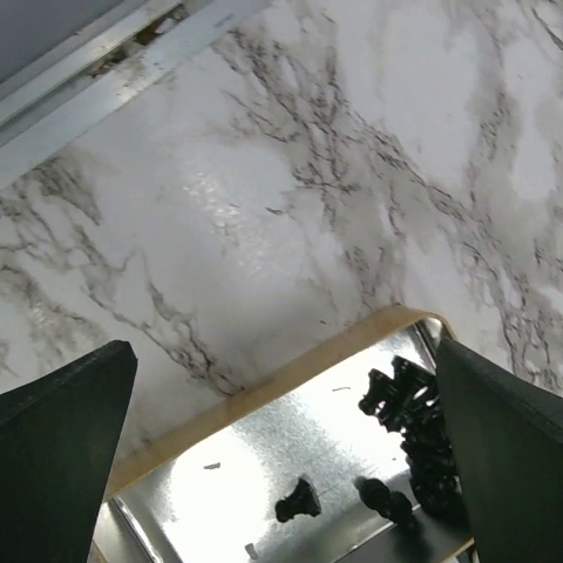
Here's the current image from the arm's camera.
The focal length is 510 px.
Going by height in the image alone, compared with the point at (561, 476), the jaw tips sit higher.
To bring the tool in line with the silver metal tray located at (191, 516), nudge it left.
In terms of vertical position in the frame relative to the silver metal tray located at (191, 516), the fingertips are further up.
